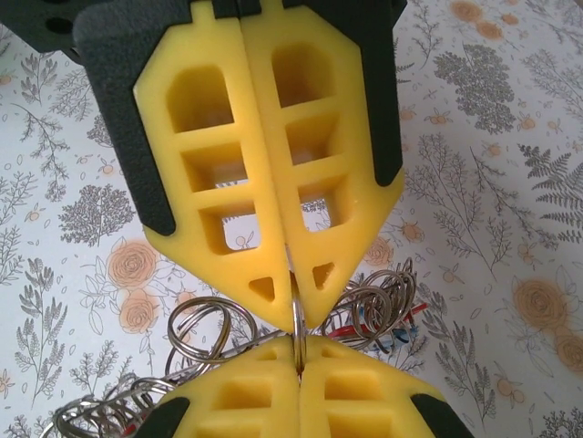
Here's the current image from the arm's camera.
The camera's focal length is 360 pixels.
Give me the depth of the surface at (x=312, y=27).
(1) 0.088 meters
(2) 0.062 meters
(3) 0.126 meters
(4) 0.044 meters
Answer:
2
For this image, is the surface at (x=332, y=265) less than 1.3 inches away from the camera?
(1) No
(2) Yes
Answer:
1
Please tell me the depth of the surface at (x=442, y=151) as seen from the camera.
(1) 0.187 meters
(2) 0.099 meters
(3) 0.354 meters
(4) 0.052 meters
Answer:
3
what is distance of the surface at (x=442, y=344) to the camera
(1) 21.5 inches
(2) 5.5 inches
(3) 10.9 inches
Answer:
3
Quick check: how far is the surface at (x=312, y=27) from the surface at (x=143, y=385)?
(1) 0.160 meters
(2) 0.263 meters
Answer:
2
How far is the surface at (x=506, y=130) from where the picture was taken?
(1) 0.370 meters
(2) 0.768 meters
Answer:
1
